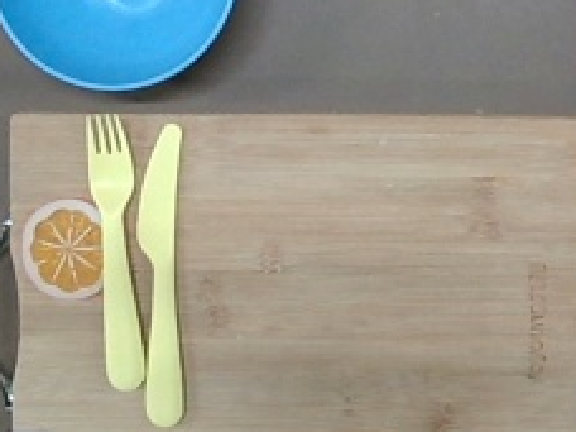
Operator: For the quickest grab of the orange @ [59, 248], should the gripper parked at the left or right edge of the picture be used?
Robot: left
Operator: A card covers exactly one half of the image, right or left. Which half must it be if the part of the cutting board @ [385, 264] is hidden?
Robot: right
